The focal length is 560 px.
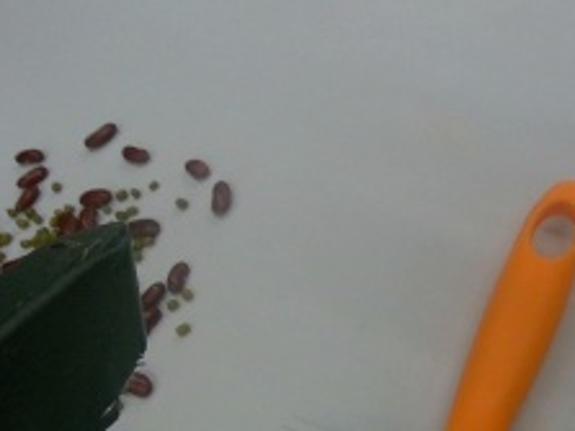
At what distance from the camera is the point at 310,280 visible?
0.741ft

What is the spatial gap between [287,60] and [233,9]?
60 millimetres

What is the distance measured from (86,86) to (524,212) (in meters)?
0.243

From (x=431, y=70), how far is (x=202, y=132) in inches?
4.56

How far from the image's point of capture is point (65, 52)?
352 mm

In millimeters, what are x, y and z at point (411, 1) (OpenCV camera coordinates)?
(67, -114, 299)

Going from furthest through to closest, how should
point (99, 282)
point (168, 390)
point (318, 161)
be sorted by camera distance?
point (318, 161)
point (168, 390)
point (99, 282)

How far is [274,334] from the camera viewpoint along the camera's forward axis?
0.218 m

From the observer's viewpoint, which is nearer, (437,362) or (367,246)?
(437,362)

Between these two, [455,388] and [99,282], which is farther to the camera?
[455,388]

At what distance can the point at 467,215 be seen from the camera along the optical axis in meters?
0.221

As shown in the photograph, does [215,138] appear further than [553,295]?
Yes

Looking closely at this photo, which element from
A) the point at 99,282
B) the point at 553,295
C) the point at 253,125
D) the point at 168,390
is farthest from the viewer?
the point at 253,125

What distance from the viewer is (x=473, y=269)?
208mm

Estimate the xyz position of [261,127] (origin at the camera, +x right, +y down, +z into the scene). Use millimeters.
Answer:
(-11, -42, 278)

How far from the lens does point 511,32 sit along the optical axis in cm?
26.8

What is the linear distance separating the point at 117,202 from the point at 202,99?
6.8 centimetres

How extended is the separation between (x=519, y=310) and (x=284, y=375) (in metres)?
0.088

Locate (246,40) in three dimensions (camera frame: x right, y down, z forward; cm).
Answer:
(-2.1, -9.5, 31.6)

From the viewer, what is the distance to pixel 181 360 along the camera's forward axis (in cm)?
22.4

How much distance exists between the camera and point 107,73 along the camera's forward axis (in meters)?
0.331

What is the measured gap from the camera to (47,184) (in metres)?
0.296

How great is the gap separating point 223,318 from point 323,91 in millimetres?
122
